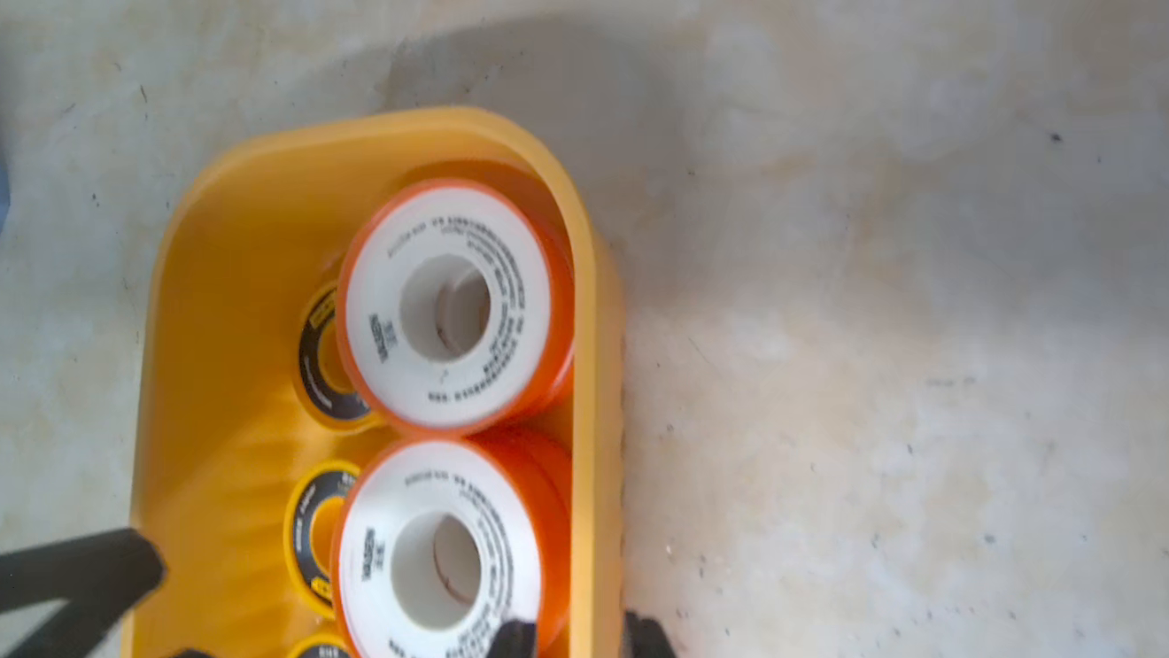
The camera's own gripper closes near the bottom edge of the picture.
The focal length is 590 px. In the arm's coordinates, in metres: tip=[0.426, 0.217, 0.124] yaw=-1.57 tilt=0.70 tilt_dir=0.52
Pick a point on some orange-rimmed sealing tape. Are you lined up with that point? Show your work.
Orange-rimmed sealing tape: at (454, 277)
Where the gripper would land, going straight down: (685, 524)
Gap right in the image ≈ -0.064 m
Gap up in the image ≈ 0.074 m
Image right, in the arm's axes = (cos(yaw), sin(yaw)) = (cos(-1.57), sin(-1.57)) = (0.001, -1.000)
Image up, in the arm's axes = (-sin(yaw), cos(yaw)) = (1.000, 0.001)
Move = gap right × image right + gap up × image up = -0.064 × (0.001, -1.000) + 0.074 × (1.000, 0.001) = (0.074, 0.064) m
Goal = tip + move = (0.426, 0.217) + (0.074, 0.064) = (0.500, 0.281) m
Distance to move = √(0.074² + 0.064²) = 0.098 m
Lined up (within 0.02 m)? 0.098 ≥ 0.02, so no
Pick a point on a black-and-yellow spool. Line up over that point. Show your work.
Black-and-yellow spool: at (330, 399)
Where the gripper would land, going straight down: (685, 524)
Gap right in the image ≈ -0.131 m
Gap up in the image ≈ 0.037 m
Image right, in the arm's axes = (cos(yaw), sin(yaw)) = (cos(-1.57), sin(-1.57)) = (0.001, -1.000)
Image up, in the arm's axes = (-sin(yaw), cos(yaw)) = (1.000, 0.001)
Move = gap right × image right + gap up × image up = -0.131 × (0.001, -1.000) + 0.037 × (1.000, 0.001) = (0.037, 0.131) m
Goal = tip + move = (0.426, 0.217) + (0.037, 0.131) = (0.463, 0.348) m
Distance to move = √(0.037² + 0.131²) = 0.136 m
Lined up before moving (within 0.02 m)? 0.136 ≥ 0.02, so no
